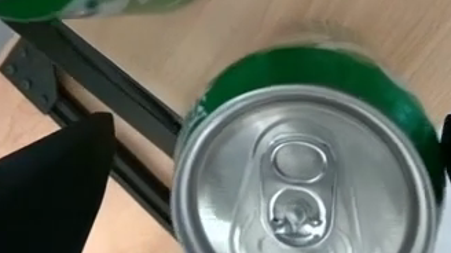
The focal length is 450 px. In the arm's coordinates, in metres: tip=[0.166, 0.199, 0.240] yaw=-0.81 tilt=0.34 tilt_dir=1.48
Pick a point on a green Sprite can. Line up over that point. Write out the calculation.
Green Sprite can: pixel (307, 186)
Where the gripper would land: (272, 142)
Error right in the picture: about 0.010 m
Error up in the picture: about -0.003 m
Picture right, in the arm's axes = (cos(yaw), sin(yaw)) = (cos(-0.81), sin(-0.81)) = (0.689, -0.724)
Picture up, in the arm's axes = (-sin(yaw), cos(yaw)) = (0.724, 0.689)
Move = error right * picture right + error up * picture up = 0.010 * (0.689, -0.724) + (-0.003) * (0.724, 0.689) = (0.005, -0.009) m
Target = tip + move = (0.166, 0.199) + (0.005, -0.009) = (0.171, 0.190) m
Length of the move = sqrt(0.005^2 + (-0.009)^2) = 0.010 m
Lined up before moving (within 0.02 m)? 0.010 < 0.02, so yes
